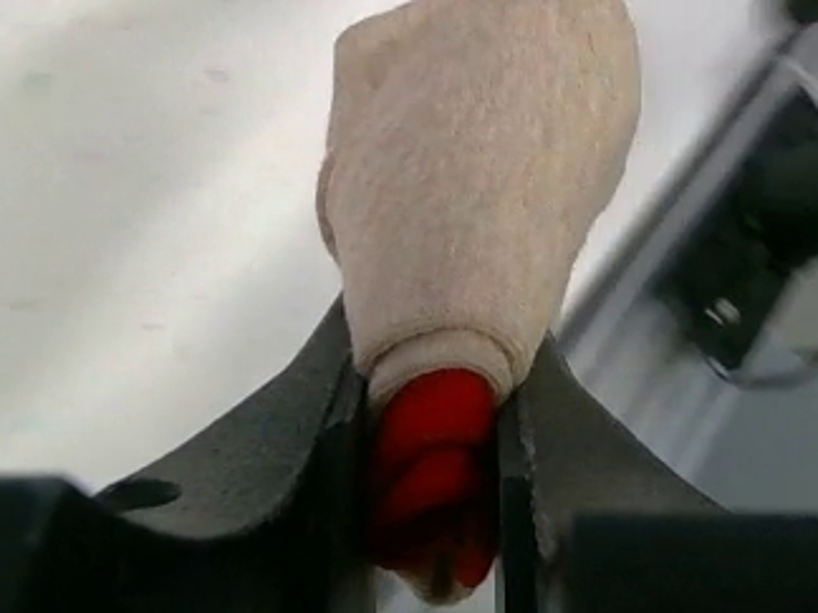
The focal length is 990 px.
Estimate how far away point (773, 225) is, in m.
0.531
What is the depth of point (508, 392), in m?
0.104
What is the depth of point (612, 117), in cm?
13.4
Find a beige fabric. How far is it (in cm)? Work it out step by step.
Position in the image: (486, 102)
Edges: (320, 188), (623, 173)
Apparent span = sqrt((623 - 320)^2 + (188 - 173)^2) = 303 px
Real span: about 4.1 cm
Depth = focal length * real span / apparent span = 990 * 4.1 / 303 = 13.4 cm
